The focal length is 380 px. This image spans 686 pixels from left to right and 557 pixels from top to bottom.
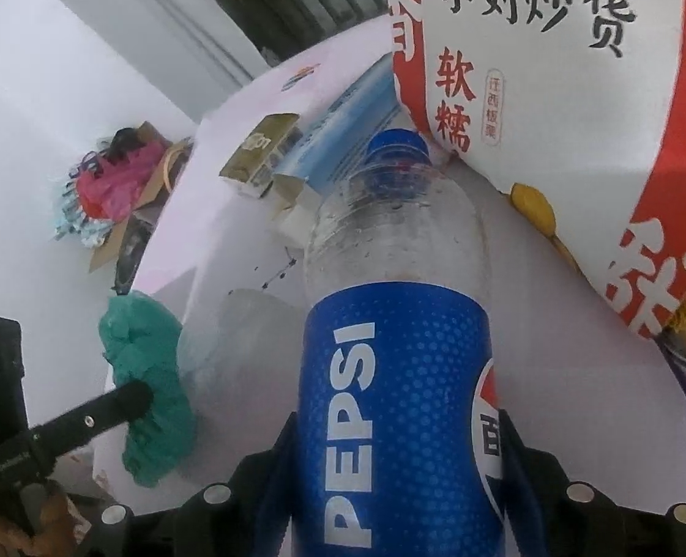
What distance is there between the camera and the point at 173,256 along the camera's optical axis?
37.6 centimetres

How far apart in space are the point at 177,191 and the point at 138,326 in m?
0.33

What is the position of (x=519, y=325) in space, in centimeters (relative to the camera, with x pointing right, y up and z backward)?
(7.1, -1.8, -13.9)

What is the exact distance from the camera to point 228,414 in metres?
0.21

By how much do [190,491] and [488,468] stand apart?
0.21 meters

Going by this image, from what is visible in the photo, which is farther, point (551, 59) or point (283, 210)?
point (283, 210)

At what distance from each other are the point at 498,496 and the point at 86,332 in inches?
56.22

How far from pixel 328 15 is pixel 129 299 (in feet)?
8.20

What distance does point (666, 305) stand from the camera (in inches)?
3.16

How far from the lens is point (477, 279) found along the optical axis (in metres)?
0.11

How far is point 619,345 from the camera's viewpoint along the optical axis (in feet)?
0.36

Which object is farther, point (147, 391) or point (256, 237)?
point (256, 237)

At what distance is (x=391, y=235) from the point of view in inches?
4.29

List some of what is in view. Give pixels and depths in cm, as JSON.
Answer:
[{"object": "glossy red-white snack bag", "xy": [576, 80], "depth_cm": 8.5}, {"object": "Pepsi bottle", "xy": [393, 416], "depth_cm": 8.0}]

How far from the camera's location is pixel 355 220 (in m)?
0.12

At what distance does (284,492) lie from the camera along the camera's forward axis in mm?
83

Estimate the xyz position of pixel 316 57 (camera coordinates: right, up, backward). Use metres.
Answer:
(-0.046, 0.292, -0.435)

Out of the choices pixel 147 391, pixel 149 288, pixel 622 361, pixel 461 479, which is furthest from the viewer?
pixel 149 288
